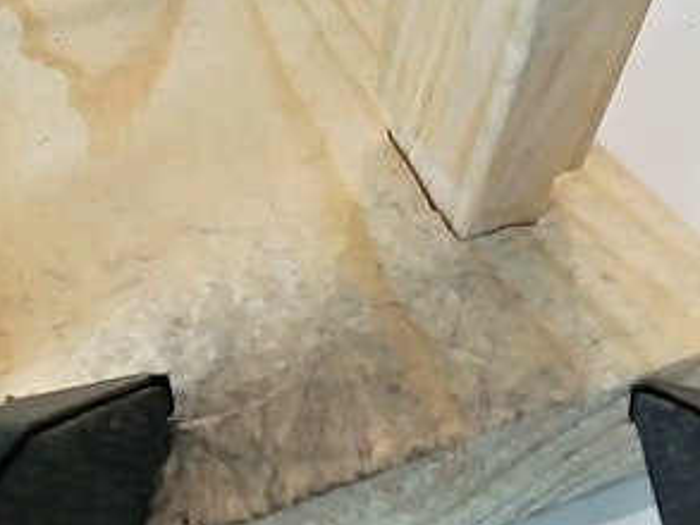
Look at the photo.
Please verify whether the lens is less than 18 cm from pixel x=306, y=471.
yes

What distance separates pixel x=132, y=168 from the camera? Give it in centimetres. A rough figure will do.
15

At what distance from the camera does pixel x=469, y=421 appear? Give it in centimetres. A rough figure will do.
9

